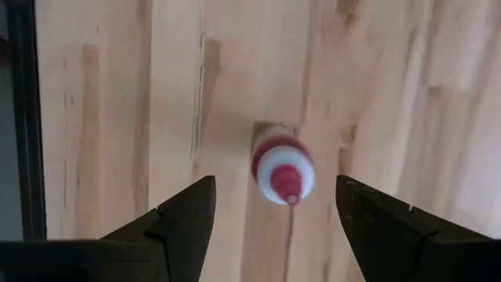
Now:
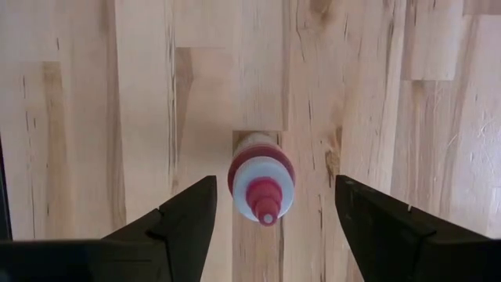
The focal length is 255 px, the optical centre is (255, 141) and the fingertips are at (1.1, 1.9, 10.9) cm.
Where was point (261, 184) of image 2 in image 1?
[286, 169]
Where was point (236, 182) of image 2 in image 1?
[261, 167]
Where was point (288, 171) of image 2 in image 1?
[308, 160]
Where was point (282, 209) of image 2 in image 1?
[303, 193]
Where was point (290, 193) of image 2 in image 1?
[310, 179]
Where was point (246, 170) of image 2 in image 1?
[271, 156]
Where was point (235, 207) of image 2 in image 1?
[258, 190]
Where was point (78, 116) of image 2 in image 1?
[111, 96]
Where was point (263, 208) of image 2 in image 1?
[287, 190]
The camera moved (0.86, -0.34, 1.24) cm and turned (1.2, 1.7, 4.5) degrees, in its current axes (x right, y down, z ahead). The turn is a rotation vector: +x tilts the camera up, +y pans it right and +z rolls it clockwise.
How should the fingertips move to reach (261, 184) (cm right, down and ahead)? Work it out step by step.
Match in image 1: (286, 169)
Lens distortion: small
Corrected for the turn = (286, 169) rotated by (-1.2, -1.7, -4.5) degrees = (281, 172)
Parallax in x = 281 - 261 = 20 px
Pixels from centre = 281 - 255 = 26 px
Depth = (focal length * move right - pixels from centre * move ahead) / parallax = (255 * 0.86 - 26 * 1.24) / 20 = (219.3 - 32.24) / 20 = 187.06 / 20 = 9.4 cm
Right of the camera = (x - centre x) * depth / focal length = (261 - 255) * 9.4 / 255 = 0.2 cm
Down from the camera = (y - centre y) * depth / focal length = (184 - 141) * 9.4 / 255 = 1.6 cm
Offset = (right, down, depth) - fingertips = (0.2, 1.6, 9.4) - (1.1, 1.9, 10.9) = (-0.9, -0.3, -1.5) cm
Would the fingertips close on that exact spot? yes
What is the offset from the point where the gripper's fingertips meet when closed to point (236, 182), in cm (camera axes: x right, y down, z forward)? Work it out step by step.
Match in image 1: (261, 167)
Lens distortion: small
Corrected for the turn = (261, 167) rotated by (-1.2, -1.7, -4.5) degrees = (256, 172)
Parallax in x = 256 - 236 = 20 px
Pixels from centre = 256 - 255 = 1 px
Depth = (focal length * move right - pixels from centre * move ahead) / parallax = (255 * 0.86 - 1 * 1.24) / 20 = (219.3 - 1.24) / 20 = 218.06 / 20 = 10.9 cm
Right of the camera = (x - centre x) * depth / focal length = (236 - 255) * 10.9 / 255 = -0.8 cm
Down from the camera = (y - centre y) * depth / focal length = (182 - 141) * 10.9 / 255 = 1.8 cm
Offset = (right, down, depth) - fingertips = (-0.8, 1.8, 10.9) - (1.1, 1.9, 10.9) = (-1.9, -0.1, 0.0) cm
Would the fingertips close on that exact spot? yes
